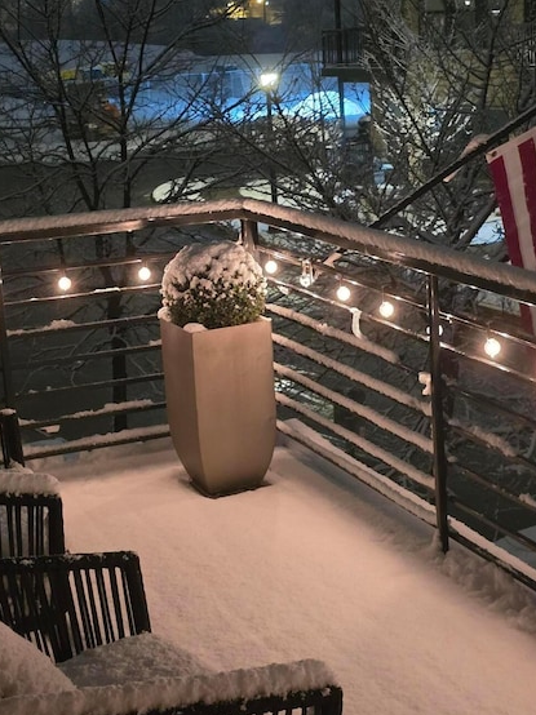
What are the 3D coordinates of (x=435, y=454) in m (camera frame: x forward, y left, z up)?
(4.19, -0.60, -0.35)

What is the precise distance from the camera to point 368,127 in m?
15.1

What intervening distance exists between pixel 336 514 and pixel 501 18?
8.40 metres

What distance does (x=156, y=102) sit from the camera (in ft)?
44.9

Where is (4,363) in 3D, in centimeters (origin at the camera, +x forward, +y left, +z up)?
(514, 115, -3)

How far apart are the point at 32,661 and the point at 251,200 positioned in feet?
11.4

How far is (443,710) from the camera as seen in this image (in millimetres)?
3243

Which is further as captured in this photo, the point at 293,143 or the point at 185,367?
the point at 293,143

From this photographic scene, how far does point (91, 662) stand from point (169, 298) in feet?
8.24

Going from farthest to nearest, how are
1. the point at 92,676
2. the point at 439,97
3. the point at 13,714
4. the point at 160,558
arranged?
the point at 439,97
the point at 160,558
the point at 92,676
the point at 13,714

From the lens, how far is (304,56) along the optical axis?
14739mm

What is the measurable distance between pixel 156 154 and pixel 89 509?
8.34 metres

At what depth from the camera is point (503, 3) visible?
12184 mm

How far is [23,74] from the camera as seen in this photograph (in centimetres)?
1325

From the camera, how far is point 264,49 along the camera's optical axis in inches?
699

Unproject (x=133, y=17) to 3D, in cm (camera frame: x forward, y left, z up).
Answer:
(1283, 146, 370)

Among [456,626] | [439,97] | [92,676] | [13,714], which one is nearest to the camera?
[13,714]

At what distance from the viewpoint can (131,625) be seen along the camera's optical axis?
2818 millimetres

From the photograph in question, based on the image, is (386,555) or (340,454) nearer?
(386,555)

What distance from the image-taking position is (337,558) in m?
4.25

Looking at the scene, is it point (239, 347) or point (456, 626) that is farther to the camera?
point (239, 347)

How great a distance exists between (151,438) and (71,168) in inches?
294

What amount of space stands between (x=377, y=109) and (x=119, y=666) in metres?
10.9
